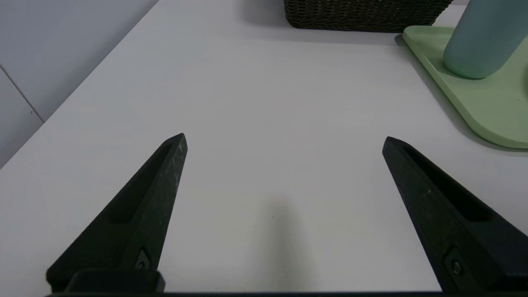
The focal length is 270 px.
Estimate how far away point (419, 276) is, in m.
0.169
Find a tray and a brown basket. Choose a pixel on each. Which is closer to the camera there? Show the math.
Tray: pixel (488, 99), depth ≈ 30.5 cm
Brown basket: pixel (374, 15), depth ≈ 41.2 cm
Compare the depths: 30.5 < 41.2
Answer: tray
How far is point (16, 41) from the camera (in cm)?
24.6
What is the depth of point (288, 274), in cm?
16.9
